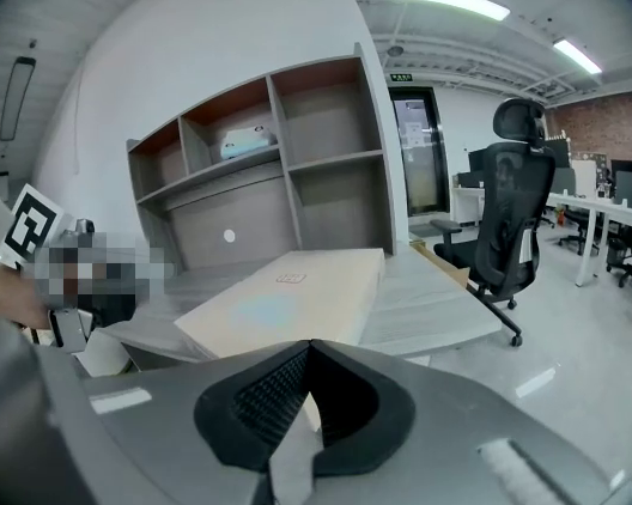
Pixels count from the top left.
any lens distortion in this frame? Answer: yes, strong fisheye curvature
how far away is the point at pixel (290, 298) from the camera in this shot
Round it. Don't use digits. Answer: Twenty-five centimetres.
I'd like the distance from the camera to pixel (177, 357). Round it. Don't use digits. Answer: Twenty-three centimetres.
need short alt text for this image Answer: Gripper facing a desk with shelves in an office
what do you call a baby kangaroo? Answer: a joey
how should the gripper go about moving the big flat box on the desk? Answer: Clamp it by an edge and slide it slowly, since it looks too wide to grip across.
